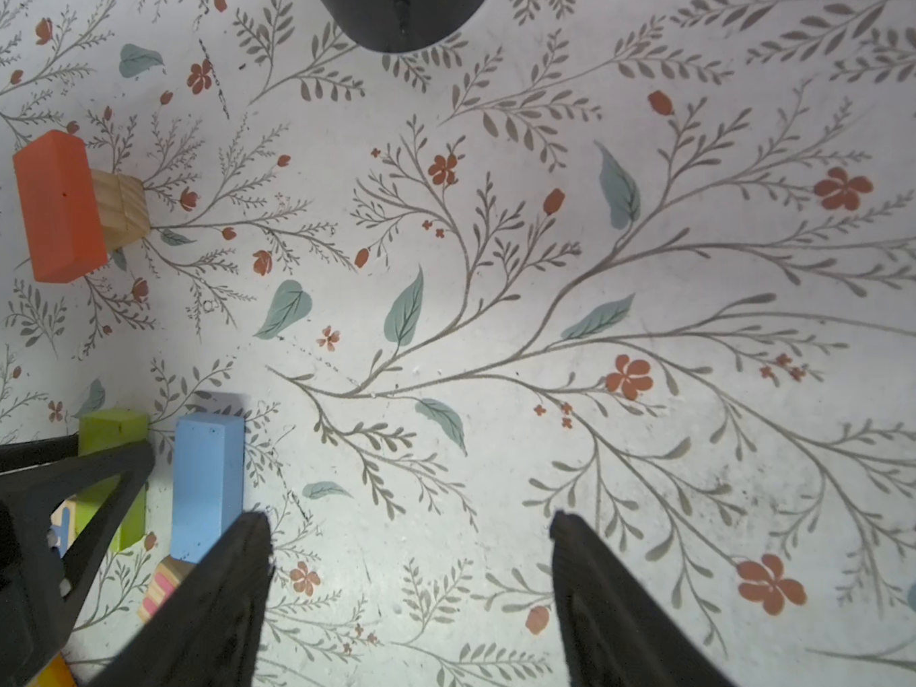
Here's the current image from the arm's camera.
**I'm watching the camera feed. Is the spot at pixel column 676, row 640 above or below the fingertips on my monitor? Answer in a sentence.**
The spot at pixel column 676, row 640 appears below the fingertips in the image.

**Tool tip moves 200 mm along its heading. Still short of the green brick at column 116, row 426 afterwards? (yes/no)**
no

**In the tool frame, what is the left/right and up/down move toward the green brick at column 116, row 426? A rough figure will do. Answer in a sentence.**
To center the green brick at column 116, row 426 on the tool axis, the gripper moves 144 mm to the left and 72 mm down.

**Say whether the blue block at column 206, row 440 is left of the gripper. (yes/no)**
yes

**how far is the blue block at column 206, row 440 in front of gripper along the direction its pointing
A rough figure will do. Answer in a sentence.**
In the gripper's forward direction, the gap from the tips to the blue block at column 206, row 440 measures 95 mm.

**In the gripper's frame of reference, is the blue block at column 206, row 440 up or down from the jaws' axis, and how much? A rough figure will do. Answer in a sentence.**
The TCP, moving up or down in the gripper's own frame to center on the blue block at column 206, row 440, needs to go 66 mm down.

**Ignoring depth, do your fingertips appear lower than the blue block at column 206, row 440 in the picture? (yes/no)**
Yes.

